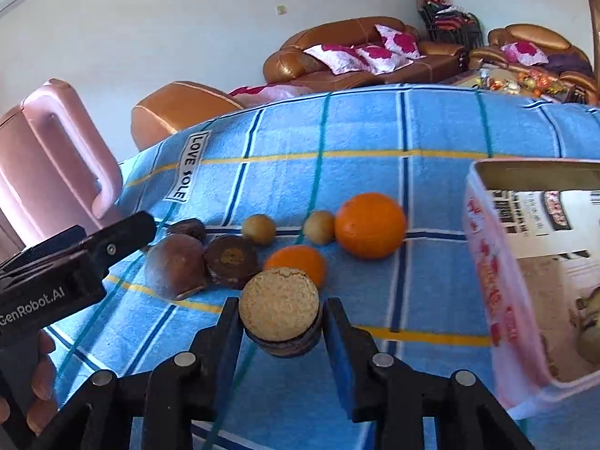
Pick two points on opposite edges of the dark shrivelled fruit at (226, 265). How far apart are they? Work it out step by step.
Real span: about 3.7 cm
Endpoints: (213, 279), (249, 242)
Span in pixels = sqrt((249 - 213)^2 + (279 - 242)^2) = 52 px
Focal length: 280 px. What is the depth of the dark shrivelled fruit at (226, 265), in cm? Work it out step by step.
Distance from the camera = focal length * real span / span in pixels = 280 * 3.7 / 52 = 19.9 cm
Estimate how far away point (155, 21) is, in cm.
151.5
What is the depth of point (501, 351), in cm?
9.6
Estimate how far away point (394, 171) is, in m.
0.220
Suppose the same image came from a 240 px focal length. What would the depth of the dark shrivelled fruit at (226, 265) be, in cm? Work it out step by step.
Distance from the camera = focal length * real span / span in pixels = 240 * 3.7 / 52 = 17.1 cm
